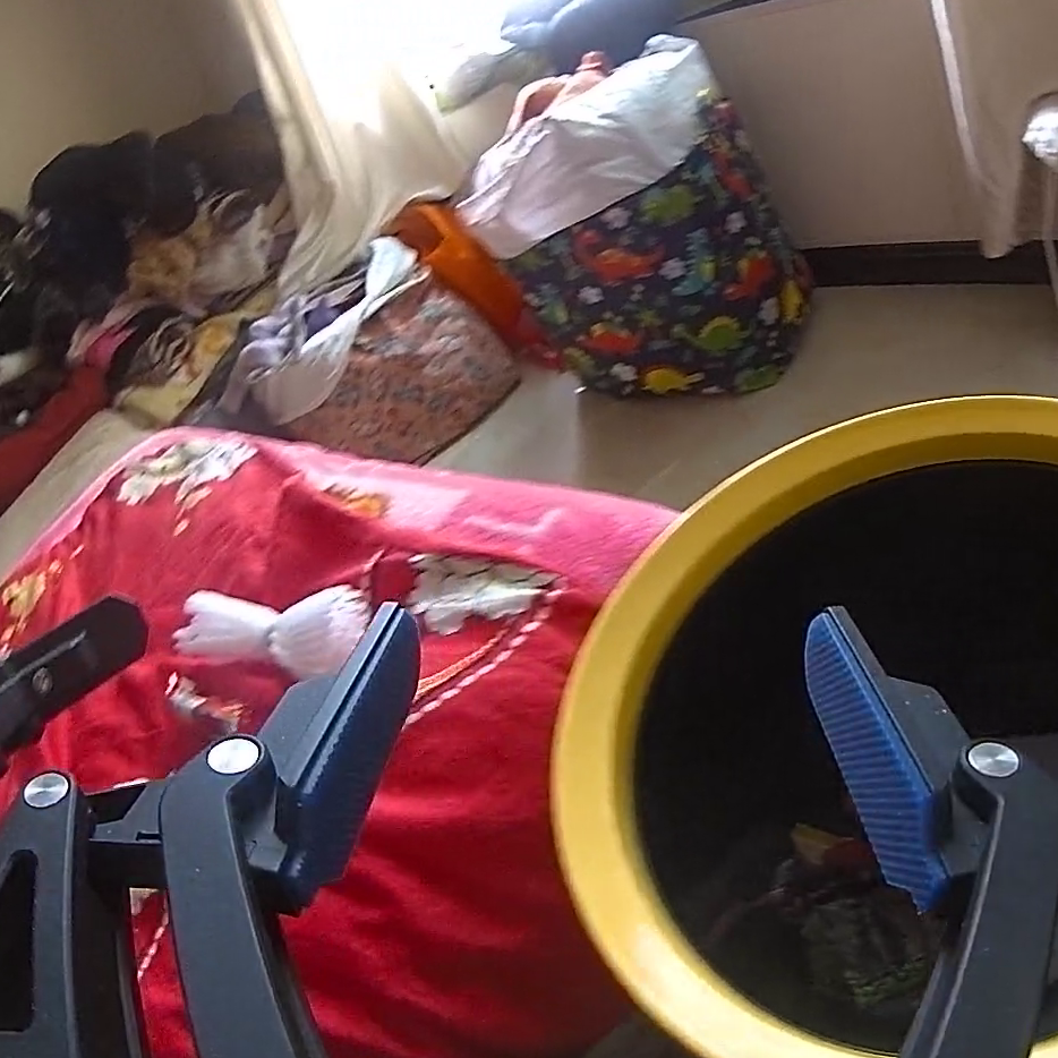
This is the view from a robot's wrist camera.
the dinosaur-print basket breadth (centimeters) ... 49.2
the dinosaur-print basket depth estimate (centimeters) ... 113.3
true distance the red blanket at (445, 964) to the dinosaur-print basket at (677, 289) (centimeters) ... 104.9
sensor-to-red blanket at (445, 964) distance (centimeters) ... 19.8
